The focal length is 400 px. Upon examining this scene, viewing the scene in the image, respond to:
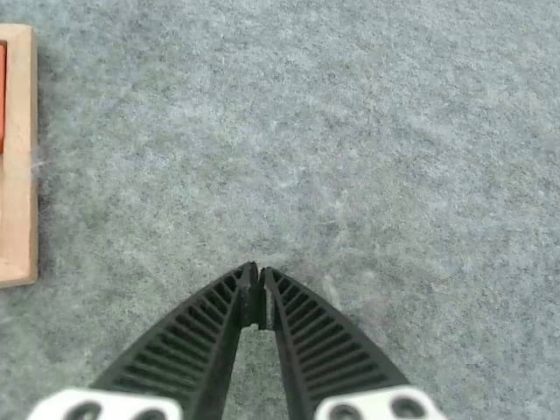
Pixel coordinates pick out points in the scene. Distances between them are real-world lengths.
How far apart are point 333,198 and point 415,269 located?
5.3cm

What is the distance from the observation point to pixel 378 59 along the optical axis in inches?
9.68

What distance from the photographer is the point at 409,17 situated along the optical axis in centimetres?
26.8

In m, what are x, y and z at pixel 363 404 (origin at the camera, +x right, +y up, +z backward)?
(0.016, -0.037, -0.075)

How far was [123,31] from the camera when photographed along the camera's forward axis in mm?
211

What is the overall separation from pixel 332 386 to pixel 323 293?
0.313 feet

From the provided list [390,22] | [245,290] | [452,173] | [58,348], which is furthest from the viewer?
[390,22]

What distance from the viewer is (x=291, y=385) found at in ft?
0.305

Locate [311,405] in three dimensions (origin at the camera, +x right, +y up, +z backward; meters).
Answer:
(0.007, -0.040, -0.080)

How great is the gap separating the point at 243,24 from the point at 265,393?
0.643ft

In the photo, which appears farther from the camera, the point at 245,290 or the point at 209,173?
the point at 209,173

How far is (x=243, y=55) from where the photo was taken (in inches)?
8.81

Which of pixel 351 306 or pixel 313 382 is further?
pixel 351 306

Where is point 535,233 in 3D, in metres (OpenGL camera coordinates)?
(0.143, -0.015, -0.219)

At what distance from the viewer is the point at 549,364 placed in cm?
19.0

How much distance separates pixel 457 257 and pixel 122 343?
0.527 ft

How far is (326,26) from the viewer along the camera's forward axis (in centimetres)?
24.8

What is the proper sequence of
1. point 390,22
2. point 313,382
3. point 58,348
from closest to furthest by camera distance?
point 313,382
point 58,348
point 390,22

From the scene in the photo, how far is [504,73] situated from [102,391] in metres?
0.291

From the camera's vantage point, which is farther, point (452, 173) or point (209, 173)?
point (452, 173)

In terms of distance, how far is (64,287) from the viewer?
0.515 feet

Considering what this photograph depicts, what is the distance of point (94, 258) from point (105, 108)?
7.4cm

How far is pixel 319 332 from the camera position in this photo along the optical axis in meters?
0.101
